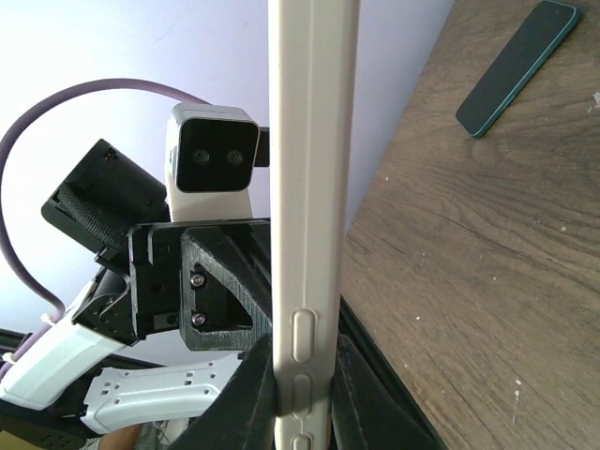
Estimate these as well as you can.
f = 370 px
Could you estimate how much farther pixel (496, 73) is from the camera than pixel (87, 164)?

0.189 m

